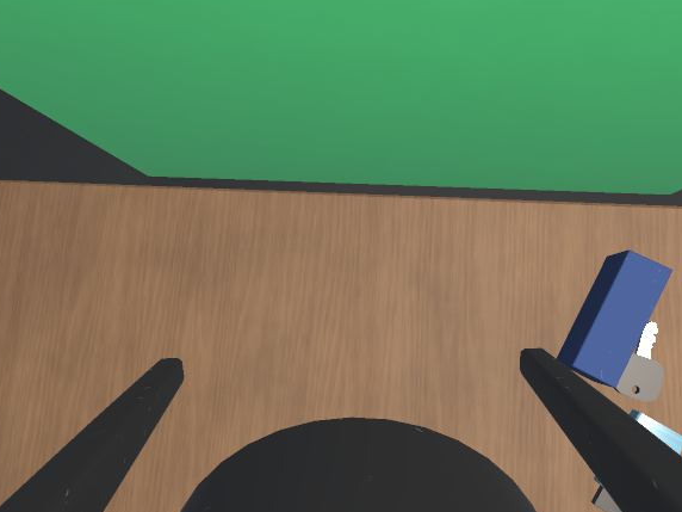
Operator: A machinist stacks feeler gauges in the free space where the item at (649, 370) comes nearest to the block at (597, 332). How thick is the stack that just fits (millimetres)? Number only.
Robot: 6
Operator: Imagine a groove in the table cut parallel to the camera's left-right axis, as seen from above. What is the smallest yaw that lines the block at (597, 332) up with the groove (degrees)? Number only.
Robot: 62
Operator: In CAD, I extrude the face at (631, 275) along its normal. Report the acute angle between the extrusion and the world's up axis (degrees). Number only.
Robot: 0
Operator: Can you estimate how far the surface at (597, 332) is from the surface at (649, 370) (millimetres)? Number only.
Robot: 44
